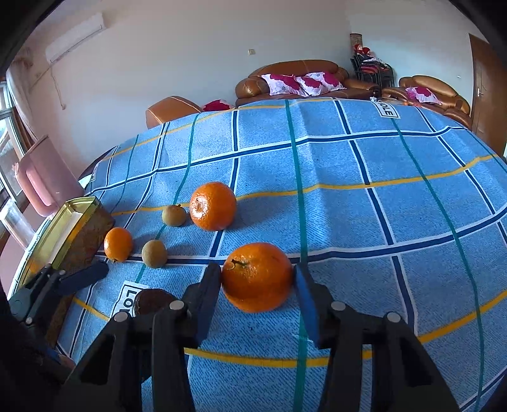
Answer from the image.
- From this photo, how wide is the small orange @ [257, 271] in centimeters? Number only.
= 4.3
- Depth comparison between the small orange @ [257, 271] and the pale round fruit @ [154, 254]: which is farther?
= pale round fruit
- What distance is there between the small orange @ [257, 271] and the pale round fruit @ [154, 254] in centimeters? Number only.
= 10.8
